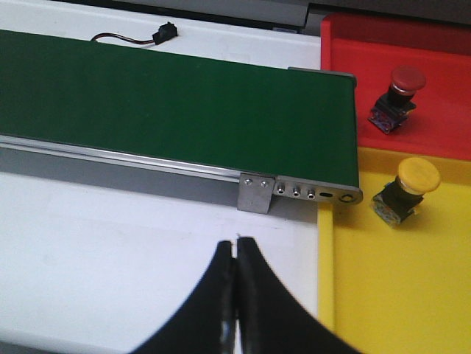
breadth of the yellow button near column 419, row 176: 3.6 cm
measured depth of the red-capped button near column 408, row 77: 40.3 cm
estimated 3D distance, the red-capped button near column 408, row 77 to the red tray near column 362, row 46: 17.6 cm
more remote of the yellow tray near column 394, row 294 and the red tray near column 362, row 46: the red tray
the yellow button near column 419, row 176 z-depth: 33.0 cm
